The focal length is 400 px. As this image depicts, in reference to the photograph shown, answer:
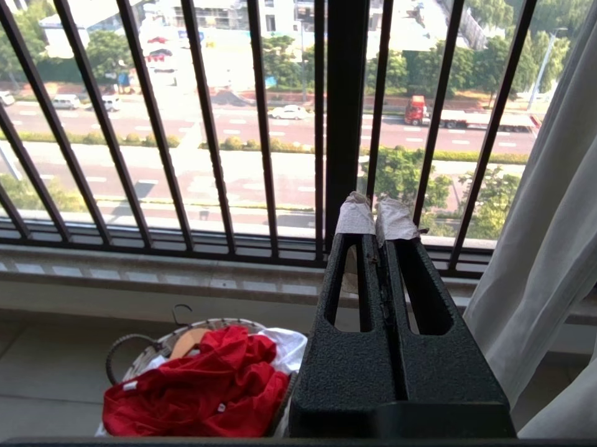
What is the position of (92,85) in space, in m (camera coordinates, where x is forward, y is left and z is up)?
(1.005, 0.484, 0.327)

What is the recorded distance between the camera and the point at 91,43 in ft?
3.09

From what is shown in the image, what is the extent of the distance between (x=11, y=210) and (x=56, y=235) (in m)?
0.14

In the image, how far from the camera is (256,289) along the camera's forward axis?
1.19 metres

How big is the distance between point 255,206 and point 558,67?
2.702 feet

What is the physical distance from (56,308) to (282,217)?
2.933 ft

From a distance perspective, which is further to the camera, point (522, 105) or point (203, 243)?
point (203, 243)

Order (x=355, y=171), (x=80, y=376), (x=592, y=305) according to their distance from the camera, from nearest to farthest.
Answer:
1. (x=355, y=171)
2. (x=592, y=305)
3. (x=80, y=376)

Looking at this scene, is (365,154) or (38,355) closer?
(365,154)

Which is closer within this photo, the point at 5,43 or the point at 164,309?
the point at 5,43

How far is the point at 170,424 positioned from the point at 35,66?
2.831 feet

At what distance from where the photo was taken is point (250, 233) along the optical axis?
1279 millimetres

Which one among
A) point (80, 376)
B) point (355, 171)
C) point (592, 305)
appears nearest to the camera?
point (355, 171)

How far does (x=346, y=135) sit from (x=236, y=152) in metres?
0.43

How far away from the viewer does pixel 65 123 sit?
43.27 inches

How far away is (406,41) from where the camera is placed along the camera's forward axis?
79.5cm

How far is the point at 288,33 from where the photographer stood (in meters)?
0.84

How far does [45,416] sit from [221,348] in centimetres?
85.7

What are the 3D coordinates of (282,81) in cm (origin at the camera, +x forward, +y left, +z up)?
(91.4, 3.5, 32.0)

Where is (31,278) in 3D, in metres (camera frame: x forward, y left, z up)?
(1.341, 0.830, -0.172)

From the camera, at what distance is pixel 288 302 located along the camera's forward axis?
1183 mm

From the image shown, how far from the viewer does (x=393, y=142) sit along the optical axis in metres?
0.95

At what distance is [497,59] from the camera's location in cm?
78.4
